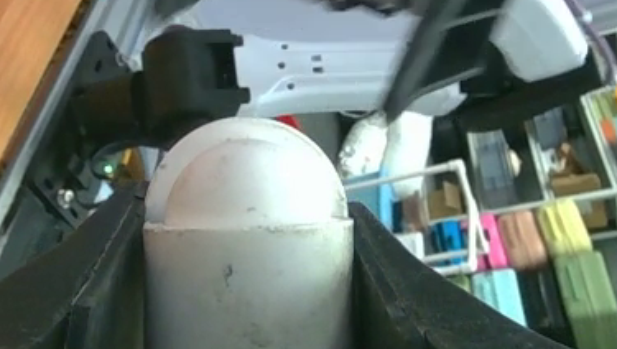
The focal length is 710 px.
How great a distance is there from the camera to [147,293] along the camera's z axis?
0.109 m

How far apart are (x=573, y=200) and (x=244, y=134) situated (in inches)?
171.04

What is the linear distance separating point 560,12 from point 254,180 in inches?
16.64

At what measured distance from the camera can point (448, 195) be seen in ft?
15.038

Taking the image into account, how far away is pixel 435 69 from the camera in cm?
24.8

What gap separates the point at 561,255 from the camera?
13.503ft

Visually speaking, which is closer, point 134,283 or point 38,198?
point 134,283

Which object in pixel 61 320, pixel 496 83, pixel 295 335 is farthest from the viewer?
pixel 496 83

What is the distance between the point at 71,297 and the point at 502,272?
420.6 centimetres

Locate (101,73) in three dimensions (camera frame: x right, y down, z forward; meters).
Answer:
(-0.190, -0.092, 0.631)

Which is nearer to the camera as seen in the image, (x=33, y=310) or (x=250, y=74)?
(x=33, y=310)

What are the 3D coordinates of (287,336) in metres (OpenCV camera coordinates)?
(-0.003, 0.023, 0.102)

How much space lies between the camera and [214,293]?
0.334 ft

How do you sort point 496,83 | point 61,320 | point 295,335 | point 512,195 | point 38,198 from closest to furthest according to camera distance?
point 61,320 → point 295,335 → point 38,198 → point 496,83 → point 512,195

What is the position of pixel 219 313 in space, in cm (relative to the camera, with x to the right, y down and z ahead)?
(-1.3, 1.9, 10.1)

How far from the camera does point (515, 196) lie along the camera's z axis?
445.3 centimetres

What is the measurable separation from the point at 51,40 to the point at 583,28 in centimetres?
42.0

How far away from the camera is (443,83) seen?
0.833ft

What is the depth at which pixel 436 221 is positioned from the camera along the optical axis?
441.6 centimetres

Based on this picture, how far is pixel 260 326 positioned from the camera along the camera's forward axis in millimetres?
101

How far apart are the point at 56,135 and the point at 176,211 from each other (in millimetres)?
479

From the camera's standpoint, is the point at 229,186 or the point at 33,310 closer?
the point at 33,310

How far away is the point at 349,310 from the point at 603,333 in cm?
420.8
